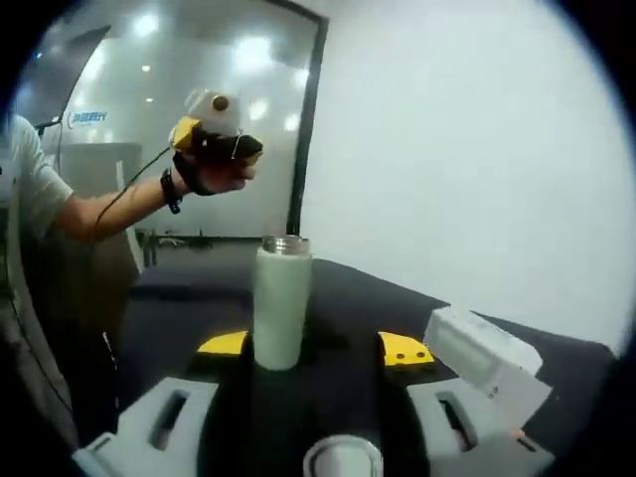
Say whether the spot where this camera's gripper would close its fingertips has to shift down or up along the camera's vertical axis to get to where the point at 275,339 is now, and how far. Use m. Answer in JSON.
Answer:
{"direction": "down", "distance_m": 0.058}

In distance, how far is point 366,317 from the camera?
1.281ft

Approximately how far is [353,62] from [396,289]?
0.999 metres

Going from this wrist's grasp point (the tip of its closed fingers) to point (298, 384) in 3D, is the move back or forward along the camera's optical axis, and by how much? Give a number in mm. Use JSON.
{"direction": "forward", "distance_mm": 71}

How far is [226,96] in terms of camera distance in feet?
0.698

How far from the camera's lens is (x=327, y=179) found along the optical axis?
87.1 centimetres

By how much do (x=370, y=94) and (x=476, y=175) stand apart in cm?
52.2

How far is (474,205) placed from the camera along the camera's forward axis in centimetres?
43.2

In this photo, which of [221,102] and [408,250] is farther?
[408,250]

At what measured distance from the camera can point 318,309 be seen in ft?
1.344

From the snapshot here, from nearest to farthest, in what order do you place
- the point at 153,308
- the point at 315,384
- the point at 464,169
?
the point at 315,384 → the point at 153,308 → the point at 464,169

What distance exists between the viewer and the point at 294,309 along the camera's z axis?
21.4 cm

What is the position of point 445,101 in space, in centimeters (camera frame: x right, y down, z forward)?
(40.1, -42.0, 45.3)

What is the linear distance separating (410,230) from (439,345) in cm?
40.3

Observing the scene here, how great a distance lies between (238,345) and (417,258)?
592 millimetres

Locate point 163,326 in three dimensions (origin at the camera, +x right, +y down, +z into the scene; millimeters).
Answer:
(-238, 138, 242)

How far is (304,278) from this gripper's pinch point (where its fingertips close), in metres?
0.093

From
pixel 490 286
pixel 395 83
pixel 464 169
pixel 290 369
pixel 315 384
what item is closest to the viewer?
pixel 315 384

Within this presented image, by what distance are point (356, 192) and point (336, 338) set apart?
0.566 metres

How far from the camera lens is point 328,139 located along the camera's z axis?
33.98 inches

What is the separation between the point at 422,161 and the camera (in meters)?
0.546

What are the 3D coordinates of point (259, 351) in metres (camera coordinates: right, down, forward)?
(-0.068, 0.137, 0.221)

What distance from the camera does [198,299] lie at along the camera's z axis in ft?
1.184

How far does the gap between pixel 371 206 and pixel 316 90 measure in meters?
0.734

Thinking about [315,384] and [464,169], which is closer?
[315,384]

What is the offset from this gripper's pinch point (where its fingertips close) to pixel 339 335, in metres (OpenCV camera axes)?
(0.027, 0.105, 0.190)

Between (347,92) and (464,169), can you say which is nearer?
(464,169)
